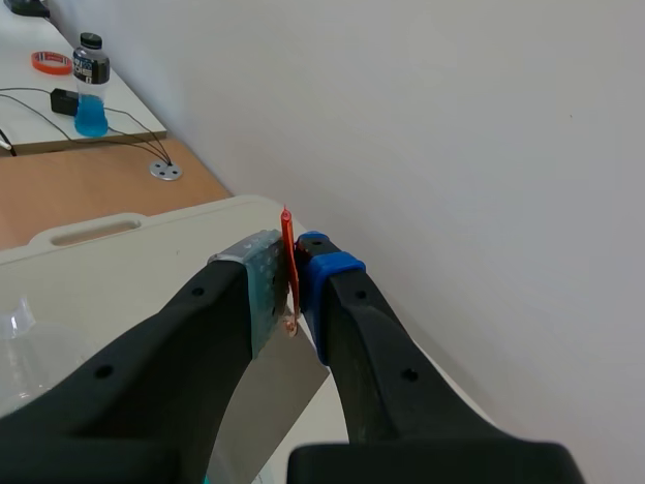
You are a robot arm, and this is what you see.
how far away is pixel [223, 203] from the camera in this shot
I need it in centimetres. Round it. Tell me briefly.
62cm.

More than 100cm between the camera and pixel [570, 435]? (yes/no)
no

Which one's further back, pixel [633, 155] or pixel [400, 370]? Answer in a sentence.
Pixel [633, 155] lies farther out.

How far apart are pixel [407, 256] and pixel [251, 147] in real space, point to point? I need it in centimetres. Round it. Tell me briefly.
Close to 42cm.

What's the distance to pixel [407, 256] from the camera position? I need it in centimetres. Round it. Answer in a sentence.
I'd say 68cm.

